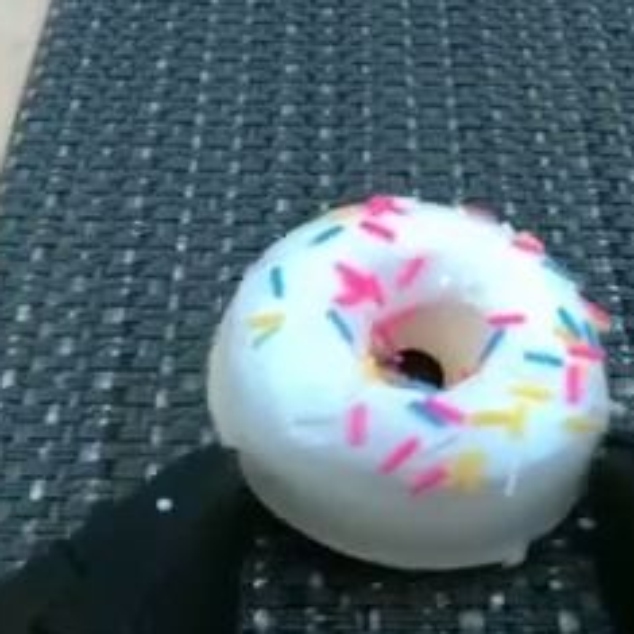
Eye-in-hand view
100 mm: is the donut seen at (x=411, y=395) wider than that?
No
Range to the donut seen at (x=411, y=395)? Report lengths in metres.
0.096
